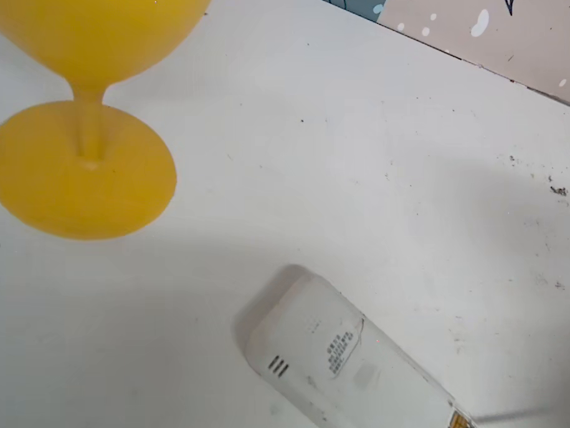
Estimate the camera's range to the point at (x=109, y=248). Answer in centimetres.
21.5

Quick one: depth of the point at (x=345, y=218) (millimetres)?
269

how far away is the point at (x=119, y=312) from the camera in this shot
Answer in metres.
0.202

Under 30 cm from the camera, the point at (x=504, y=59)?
no

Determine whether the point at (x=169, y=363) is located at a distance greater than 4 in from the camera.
yes

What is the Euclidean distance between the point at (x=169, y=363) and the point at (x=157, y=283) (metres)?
0.036

